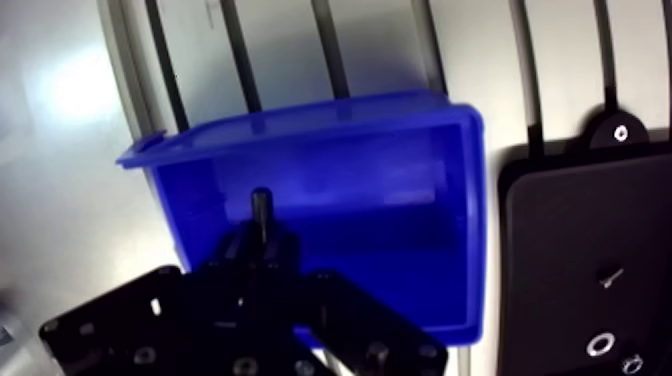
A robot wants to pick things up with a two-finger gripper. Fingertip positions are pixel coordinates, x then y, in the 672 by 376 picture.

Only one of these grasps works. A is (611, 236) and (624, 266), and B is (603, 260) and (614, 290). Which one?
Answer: B

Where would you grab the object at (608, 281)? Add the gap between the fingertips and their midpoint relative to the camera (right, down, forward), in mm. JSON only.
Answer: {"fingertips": [[604, 259], [615, 289]], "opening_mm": 29, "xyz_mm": [181, 50, 198]}

